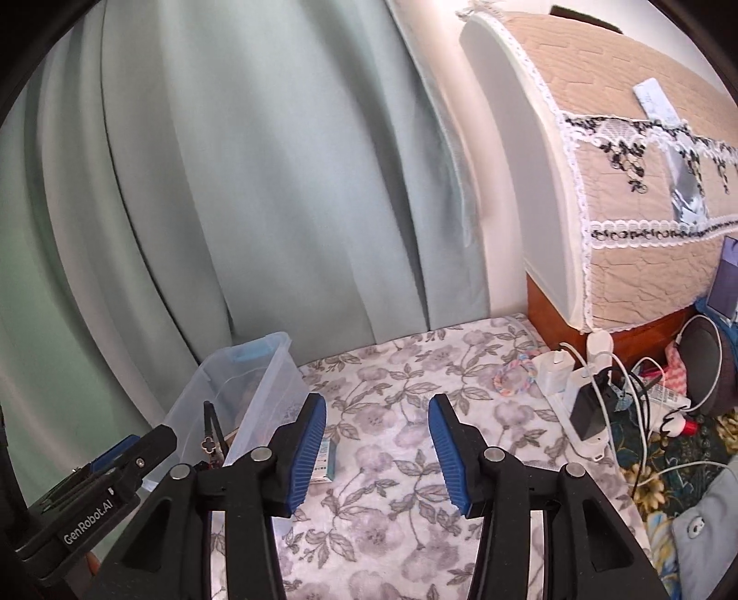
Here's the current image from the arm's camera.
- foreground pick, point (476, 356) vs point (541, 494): point (541, 494)
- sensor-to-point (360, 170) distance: 37.5 centimetres
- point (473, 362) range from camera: 48.0 centimetres
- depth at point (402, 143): 35.1 centimetres
